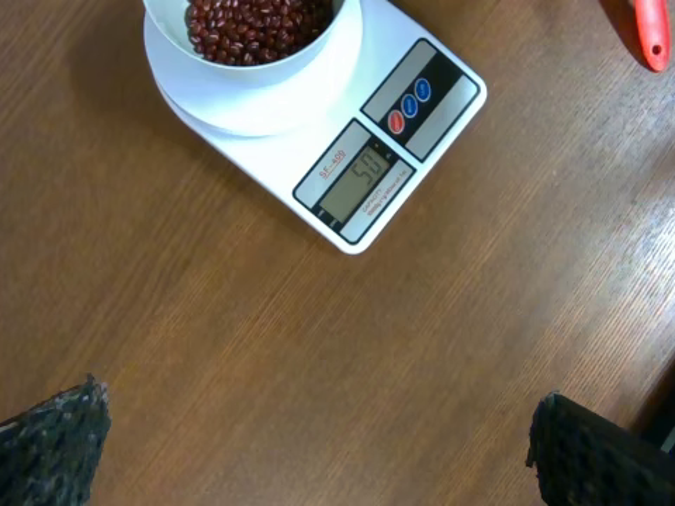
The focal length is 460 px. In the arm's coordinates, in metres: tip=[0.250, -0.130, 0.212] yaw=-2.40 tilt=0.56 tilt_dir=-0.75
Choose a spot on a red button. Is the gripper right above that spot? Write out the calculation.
Red button: pixel (397, 120)
Spot straight below the gripper: (340, 335)
Offset right in the image ≈ 0.038 m
Offset up in the image ≈ 0.145 m
Image right, in the arm's axes = (cos(yaw), sin(yaw)) = (cos(-2.40), sin(-2.40)) = (-0.737, -0.675)
Image up, in the arm's axes = (-sin(yaw), cos(yaw)) = (0.675, -0.737)
Move = offset right × image right + offset up × image up = 0.038 × (-0.737, -0.675) + 0.145 × (0.675, -0.737) = (0.070, -0.133) m
New position = tip + move = (0.250, -0.130) + (0.070, -0.133) = (0.320, -0.263) m
Distance to move = √(0.070² + (-0.133)²) = 0.150 m
Lined up (within 0.02 m)? 0.150 ≥ 0.02, so no
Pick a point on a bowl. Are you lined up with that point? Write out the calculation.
Bowl: pixel (175, 27)
Spot straight below the gripper: (340, 335)
Offset right in the image ≈ -0.099 m
Offset up in the image ≈ 0.184 m
Image right, in the arm's axes = (cos(yaw), sin(yaw)) = (cos(-2.40), sin(-2.40)) = (-0.737, -0.675)
Image up, in the arm's axes = (-sin(yaw), cos(yaw)) = (0.675, -0.737)
Move = offset right × image right + offset up × image up = -0.099 × (-0.737, -0.675) + 0.184 × (0.675, -0.737) = (0.197, -0.069) m
New position = tip + move = (0.250, -0.130) + (0.197, -0.069) = (0.447, -0.199) m
Distance to move = √(0.197² + (-0.069)²) = 0.209 m
Lined up (within 0.02 m)? 0.209 ≥ 0.02, so no
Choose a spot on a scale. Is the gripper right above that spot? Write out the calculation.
Scale: pixel (341, 134)
Spot straight below the gripper: (340, 335)
Offset right in the image ≈ 0.000 m
Offset up in the image ≈ 0.134 m
Image right, in the arm's axes = (cos(yaw), sin(yaw)) = (cos(-2.40), sin(-2.40)) = (-0.737, -0.675)
Image up, in the arm's axes = (-sin(yaw), cos(yaw)) = (0.675, -0.737)
Move = offset right × image right + offset up × image up = 0.000 × (-0.737, -0.675) + 0.134 × (0.675, -0.737) = (0.090, -0.099) m
New position = tip + move = (0.250, -0.130) + (0.090, -0.099) = (0.340, -0.229) m
Distance to move = √(0.090² + (-0.099)²) = 0.134 m
Lined up (within 0.02 m)? 0.134 ≥ 0.02, so no
